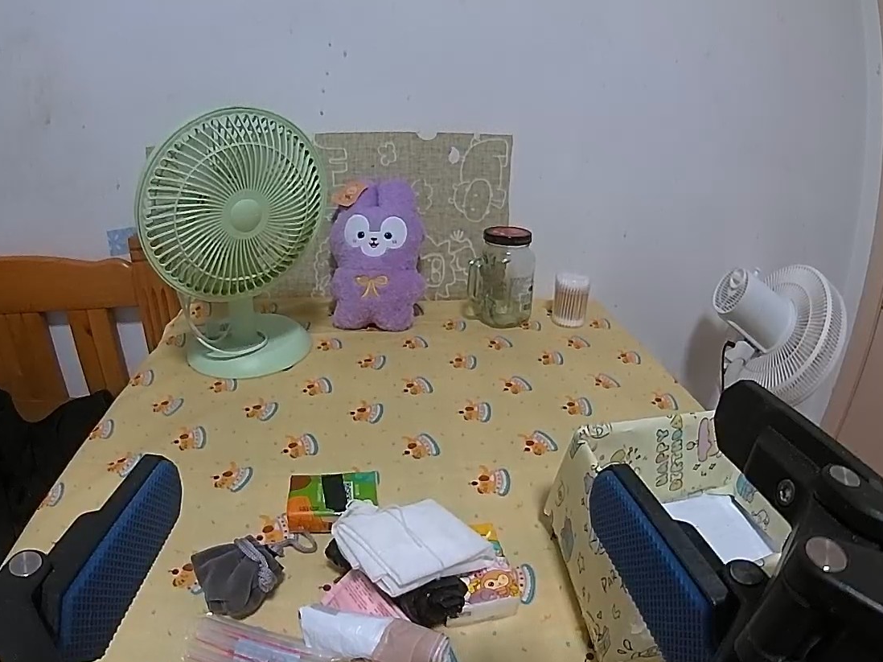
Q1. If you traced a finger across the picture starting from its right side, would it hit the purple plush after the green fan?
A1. no

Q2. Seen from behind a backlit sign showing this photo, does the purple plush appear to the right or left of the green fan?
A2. left

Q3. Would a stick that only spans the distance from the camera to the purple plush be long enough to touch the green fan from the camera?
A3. yes

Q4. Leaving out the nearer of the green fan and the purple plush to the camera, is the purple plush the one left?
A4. yes

